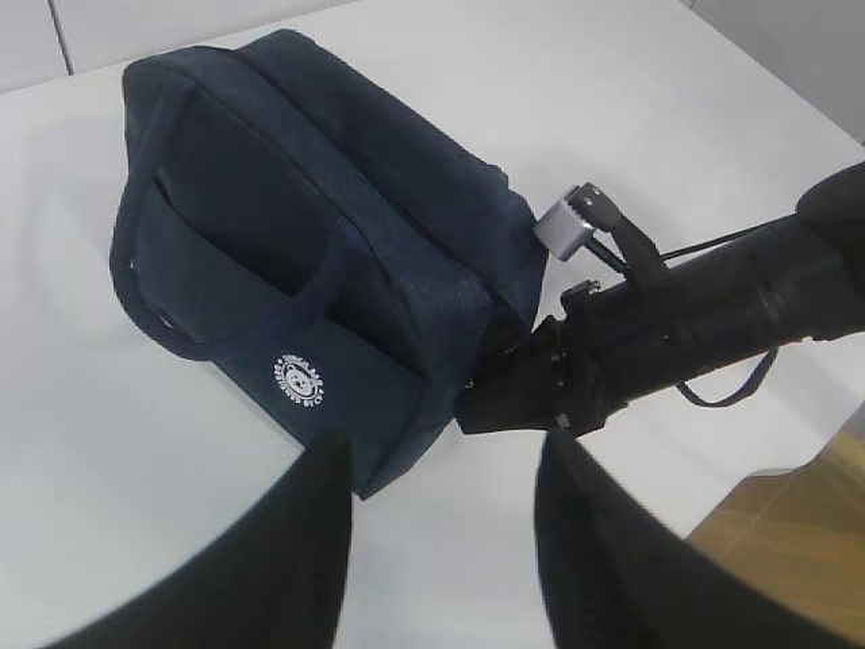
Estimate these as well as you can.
Which has more distance from the camera: the white round logo or the bag at (314, 244)?
The white round logo

What's the bag at (314, 244)'s width?
0.21 metres

Calculate the distance from the white round logo at (299, 379) to the bag at (314, 244).
0.09 metres

